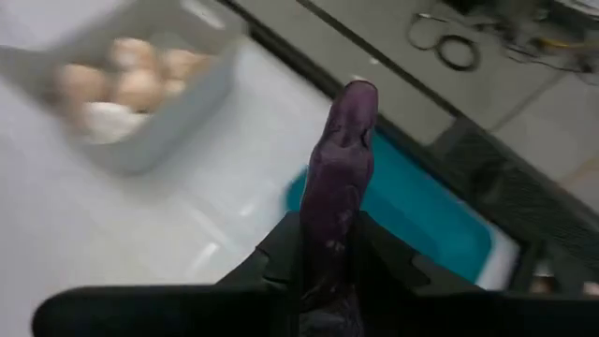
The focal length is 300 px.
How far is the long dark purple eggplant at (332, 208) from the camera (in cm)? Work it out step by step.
Physical size ≈ 1.8 cm
Opposite edges: (301, 206), (359, 210)
Apparent size = √((359 − 301)² + (210 − 206)²) = 58 px
Depth = focal length × physical size / apparent size = 300 × 1.8 / 58 = 9.3 cm
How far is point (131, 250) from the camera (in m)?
0.28
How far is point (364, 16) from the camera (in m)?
1.67
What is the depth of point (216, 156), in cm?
33.9
